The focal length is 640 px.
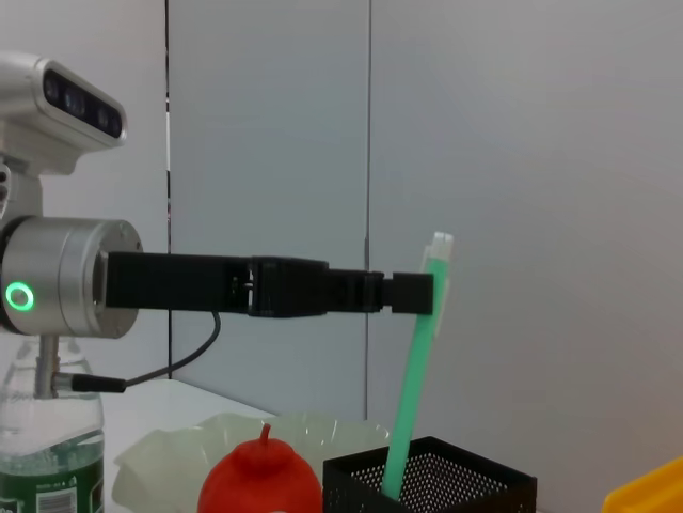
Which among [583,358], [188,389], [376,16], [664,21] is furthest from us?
[188,389]

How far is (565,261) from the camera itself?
1.618 feet

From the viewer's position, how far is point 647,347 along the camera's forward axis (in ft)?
1.487

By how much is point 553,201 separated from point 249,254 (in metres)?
0.412

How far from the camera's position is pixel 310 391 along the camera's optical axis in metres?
0.721

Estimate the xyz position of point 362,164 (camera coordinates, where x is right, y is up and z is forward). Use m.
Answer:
(0.013, 0.094, 0.646)

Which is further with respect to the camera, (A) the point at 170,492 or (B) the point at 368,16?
(B) the point at 368,16

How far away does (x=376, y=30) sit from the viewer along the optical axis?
624 mm

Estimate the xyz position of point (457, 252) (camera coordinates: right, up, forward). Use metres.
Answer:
(0.095, 0.005, 0.564)

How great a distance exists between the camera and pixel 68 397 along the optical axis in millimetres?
375

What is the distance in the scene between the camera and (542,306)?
20.02 inches

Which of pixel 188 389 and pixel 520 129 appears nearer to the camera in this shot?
pixel 520 129

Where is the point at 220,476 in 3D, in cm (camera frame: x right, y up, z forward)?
(-8.6, -14.6, 43.7)

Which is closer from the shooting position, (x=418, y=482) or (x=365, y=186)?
(x=418, y=482)

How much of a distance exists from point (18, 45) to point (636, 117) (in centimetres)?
70.1

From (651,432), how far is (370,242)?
0.983 feet

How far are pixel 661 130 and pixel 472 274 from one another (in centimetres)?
18.4

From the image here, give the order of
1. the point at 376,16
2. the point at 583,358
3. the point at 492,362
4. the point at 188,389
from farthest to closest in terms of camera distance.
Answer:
the point at 188,389 > the point at 376,16 > the point at 492,362 > the point at 583,358

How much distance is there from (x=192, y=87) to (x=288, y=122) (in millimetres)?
216

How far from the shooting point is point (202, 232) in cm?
87.0

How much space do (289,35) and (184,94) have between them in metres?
0.233

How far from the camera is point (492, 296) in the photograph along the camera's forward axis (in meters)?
0.541

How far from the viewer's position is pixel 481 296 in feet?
1.802
